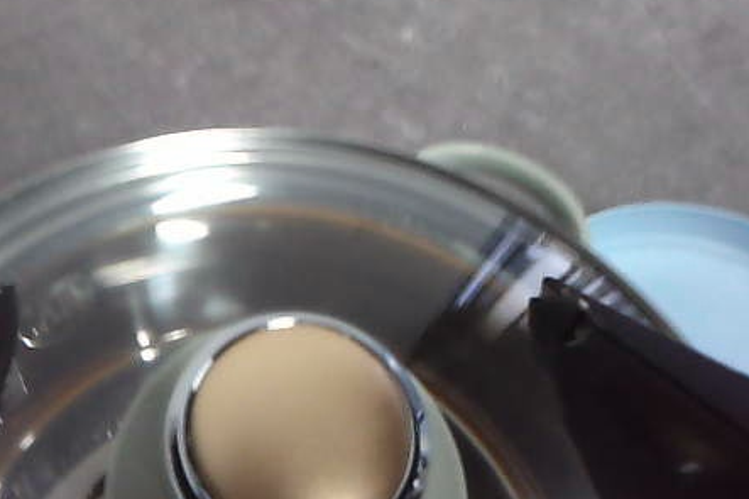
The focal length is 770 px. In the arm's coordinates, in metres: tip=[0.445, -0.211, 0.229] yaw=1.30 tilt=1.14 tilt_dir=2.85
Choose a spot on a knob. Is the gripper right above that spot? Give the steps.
Knob: at (300, 430)
Going straight down, the gripper lands at: (274, 366)
Gap right in the picture ≈ 0.004 m
Gap up in the picture ≈ -0.012 m
Picture right, in the arm's axes = (cos(yaw), sin(yaw)) = (cos(1.30), sin(1.30)) = (0.267, 0.964)
Picture up, in the arm's axes = (-sin(yaw), cos(yaw)) = (-0.964, 0.267)
Move = gap right · picture right + gap up · picture up = 0.004 · (0.267, 0.964) + (-0.012) · (-0.964, 0.267) = (0.013, 0.001) m
Target = tip + move = (0.445, -0.211) + (0.013, 0.001) = (0.458, -0.210) m
Distance to move = √(0.013² + 0.001²) = 0.013 m
Lined up (within 0.02 m)? 0.013 < 0.02, so yes
